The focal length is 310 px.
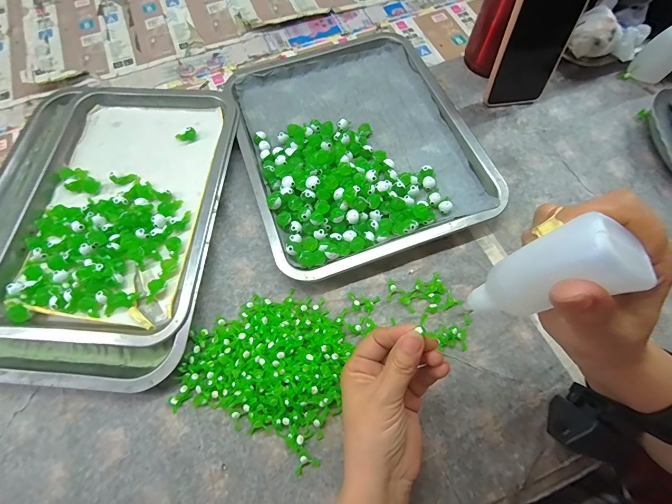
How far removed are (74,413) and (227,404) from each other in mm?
141

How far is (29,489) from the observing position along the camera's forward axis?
0.859ft

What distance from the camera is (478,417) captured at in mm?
279

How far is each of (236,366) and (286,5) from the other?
53.7 cm

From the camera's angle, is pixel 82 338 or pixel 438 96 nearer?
pixel 82 338

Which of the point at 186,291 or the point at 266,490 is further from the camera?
the point at 186,291

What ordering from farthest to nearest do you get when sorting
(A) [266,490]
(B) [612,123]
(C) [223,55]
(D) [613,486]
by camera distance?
(C) [223,55] > (B) [612,123] > (D) [613,486] > (A) [266,490]

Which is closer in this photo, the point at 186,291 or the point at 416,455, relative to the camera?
the point at 416,455

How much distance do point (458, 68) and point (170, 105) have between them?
39.7 cm

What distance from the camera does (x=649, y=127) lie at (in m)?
0.38

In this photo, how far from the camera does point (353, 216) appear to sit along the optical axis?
1.082ft

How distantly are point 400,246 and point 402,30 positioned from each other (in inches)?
14.29

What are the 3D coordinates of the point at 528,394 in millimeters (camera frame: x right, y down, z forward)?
(174, 129, 284)

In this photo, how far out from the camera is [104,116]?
406mm

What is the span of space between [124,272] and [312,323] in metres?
0.20

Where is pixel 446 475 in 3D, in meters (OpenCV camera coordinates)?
(0.092, 0.187, 0.263)

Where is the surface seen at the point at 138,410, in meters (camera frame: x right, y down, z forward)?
(-0.178, 0.144, 0.285)

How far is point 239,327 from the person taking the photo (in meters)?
0.30

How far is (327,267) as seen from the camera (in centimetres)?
31.8

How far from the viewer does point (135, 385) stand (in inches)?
10.79

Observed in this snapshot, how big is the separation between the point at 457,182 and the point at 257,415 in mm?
320

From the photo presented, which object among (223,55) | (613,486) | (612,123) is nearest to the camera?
(613,486)

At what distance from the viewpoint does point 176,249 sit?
13.08 inches
